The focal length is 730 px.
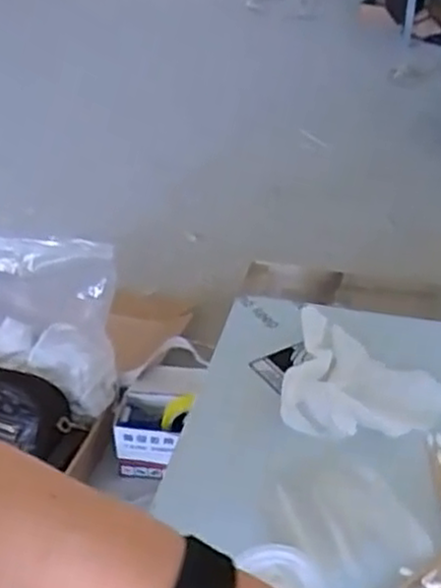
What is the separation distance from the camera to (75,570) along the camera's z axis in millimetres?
218

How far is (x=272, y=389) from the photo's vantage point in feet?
1.853

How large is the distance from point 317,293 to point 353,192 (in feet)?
3.765

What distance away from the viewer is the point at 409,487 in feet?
1.513

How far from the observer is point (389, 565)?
0.420 metres

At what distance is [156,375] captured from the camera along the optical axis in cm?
114.0

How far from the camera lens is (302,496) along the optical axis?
1.515ft

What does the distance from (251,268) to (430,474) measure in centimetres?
30.8

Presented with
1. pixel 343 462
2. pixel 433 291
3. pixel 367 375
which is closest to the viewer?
pixel 343 462

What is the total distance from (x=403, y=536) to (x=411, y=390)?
0.440ft

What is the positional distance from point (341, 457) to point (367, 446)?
0.021m

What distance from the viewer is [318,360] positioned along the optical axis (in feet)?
1.763

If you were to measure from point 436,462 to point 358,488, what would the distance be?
61mm

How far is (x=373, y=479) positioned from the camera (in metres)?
0.471

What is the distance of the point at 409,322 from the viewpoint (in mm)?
634

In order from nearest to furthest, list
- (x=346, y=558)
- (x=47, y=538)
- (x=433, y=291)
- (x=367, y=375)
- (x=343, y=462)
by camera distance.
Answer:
1. (x=47, y=538)
2. (x=346, y=558)
3. (x=343, y=462)
4. (x=367, y=375)
5. (x=433, y=291)

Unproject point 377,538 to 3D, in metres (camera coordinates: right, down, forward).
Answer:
(0.096, 0.151, 0.433)

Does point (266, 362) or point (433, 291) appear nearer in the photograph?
point (266, 362)

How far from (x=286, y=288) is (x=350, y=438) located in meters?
0.213

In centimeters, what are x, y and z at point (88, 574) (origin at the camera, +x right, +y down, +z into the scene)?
(-4.0, 8.5, 21.9)

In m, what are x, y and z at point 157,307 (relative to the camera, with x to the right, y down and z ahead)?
(-0.119, 0.028, 1.408)

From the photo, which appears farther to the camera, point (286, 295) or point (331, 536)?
point (286, 295)

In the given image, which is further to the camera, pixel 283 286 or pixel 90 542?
pixel 283 286
